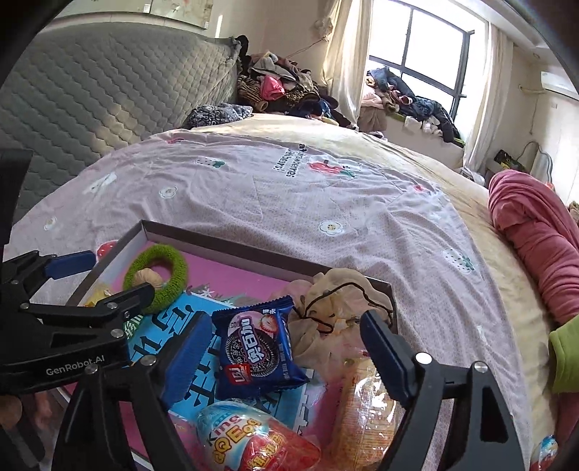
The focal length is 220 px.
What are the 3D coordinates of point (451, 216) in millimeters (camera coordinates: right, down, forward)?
(394, -88, 425)

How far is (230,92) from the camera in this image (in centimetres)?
114.1

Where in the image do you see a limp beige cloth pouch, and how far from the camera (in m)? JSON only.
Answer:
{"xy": [333, 301], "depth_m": 0.172}

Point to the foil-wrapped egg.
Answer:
(253, 446)

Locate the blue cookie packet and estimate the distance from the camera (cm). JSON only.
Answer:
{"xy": [257, 348], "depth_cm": 14.5}

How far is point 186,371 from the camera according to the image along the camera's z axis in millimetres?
73

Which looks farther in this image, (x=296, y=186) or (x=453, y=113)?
(x=453, y=113)

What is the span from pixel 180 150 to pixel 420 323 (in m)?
0.61

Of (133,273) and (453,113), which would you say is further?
(453,113)

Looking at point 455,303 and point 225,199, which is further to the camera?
point 225,199

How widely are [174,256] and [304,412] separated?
19.3 cm

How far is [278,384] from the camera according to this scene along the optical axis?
131 millimetres

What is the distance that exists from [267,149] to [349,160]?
22.9cm

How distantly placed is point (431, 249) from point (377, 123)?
2.28 m

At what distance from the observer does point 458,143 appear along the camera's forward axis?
5.944 ft

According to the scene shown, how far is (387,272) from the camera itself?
0.840 ft

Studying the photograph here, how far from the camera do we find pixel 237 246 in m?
0.23

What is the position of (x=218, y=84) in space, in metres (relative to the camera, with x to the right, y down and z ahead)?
(-0.407, -0.990, 0.975)

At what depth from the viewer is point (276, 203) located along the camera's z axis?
33.7 centimetres

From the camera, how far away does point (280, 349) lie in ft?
0.46
